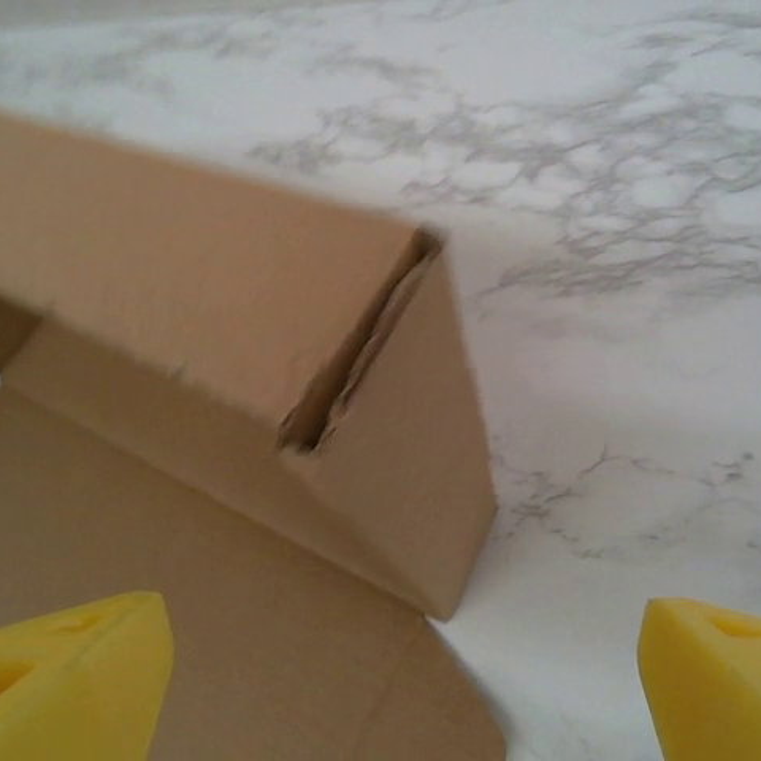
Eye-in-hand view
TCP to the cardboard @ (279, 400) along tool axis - 2.1 cm
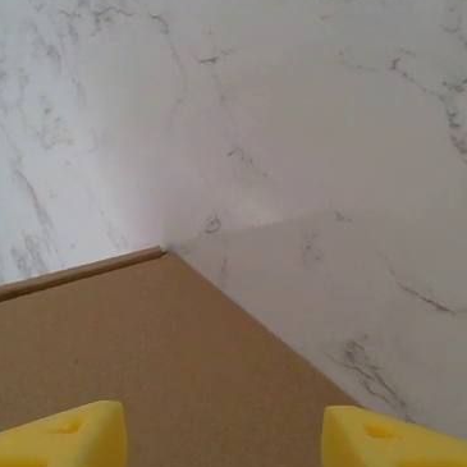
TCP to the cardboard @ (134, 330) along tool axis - 9.7 cm
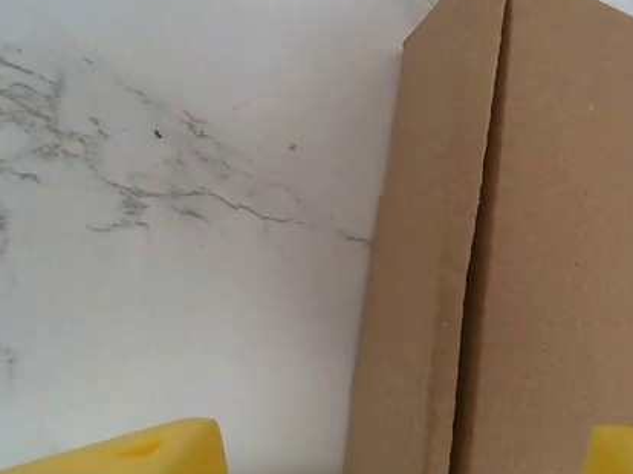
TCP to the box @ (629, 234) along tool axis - 6.7 cm
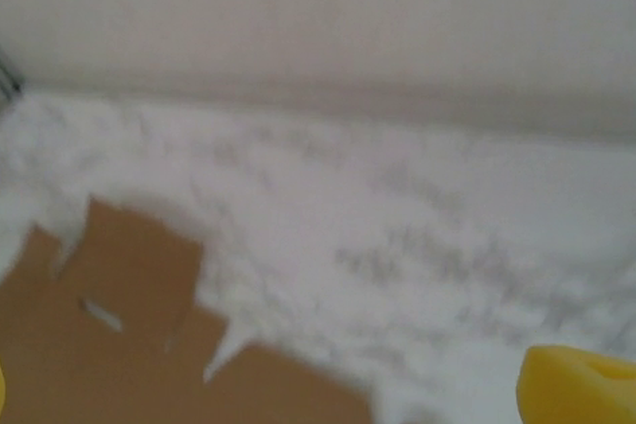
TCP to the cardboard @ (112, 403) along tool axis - 25.9 cm
